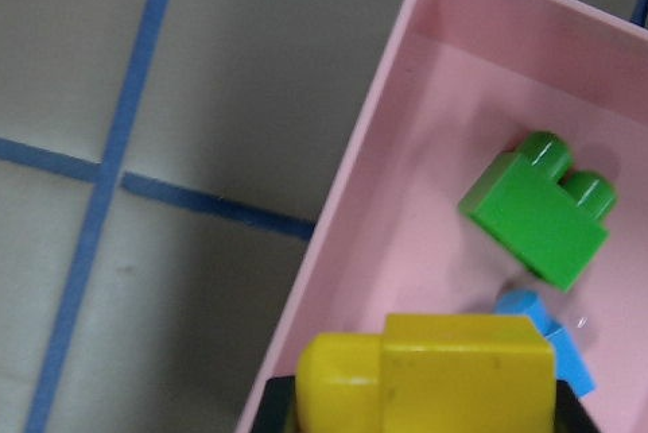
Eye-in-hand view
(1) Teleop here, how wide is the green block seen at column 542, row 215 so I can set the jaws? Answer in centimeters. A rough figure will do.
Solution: about 6 centimetres
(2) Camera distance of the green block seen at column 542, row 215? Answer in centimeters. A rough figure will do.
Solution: about 28 centimetres
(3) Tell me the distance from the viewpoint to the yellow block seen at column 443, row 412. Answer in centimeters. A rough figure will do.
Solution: about 14 centimetres
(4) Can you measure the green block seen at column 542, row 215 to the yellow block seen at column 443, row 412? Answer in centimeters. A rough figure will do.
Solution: about 16 centimetres
